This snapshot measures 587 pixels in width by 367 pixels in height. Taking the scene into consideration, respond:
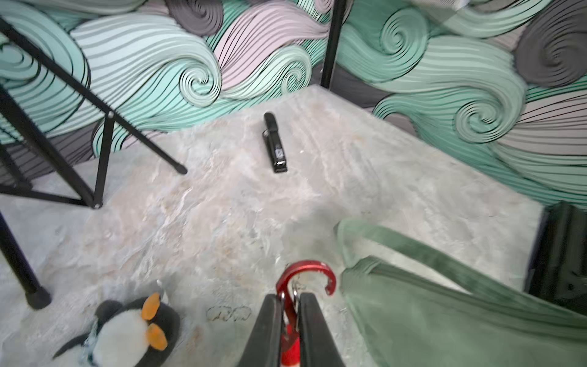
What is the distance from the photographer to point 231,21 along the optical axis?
511mm

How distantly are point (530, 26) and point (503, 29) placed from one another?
40 millimetres

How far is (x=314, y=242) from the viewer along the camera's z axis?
1.178 ft

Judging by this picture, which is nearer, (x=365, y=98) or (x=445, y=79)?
(x=445, y=79)

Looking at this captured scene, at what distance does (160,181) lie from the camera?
0.422 meters

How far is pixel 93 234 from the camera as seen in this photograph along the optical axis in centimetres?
33.7

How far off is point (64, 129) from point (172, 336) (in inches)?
18.15

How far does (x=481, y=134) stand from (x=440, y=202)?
0.260 metres

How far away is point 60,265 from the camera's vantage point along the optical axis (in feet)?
0.997

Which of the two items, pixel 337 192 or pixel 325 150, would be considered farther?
pixel 325 150

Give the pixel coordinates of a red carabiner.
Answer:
(306, 265)

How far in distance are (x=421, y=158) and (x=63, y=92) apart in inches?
31.44

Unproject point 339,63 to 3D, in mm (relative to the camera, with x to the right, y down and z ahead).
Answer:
(184, -432, 767)

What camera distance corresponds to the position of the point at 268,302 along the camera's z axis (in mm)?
85

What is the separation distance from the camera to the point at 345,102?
0.714 m

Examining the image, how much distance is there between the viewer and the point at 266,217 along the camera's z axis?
386mm

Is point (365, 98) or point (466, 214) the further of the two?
point (365, 98)

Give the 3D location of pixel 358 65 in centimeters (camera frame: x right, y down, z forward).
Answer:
(24.0, -39.6, 71.5)
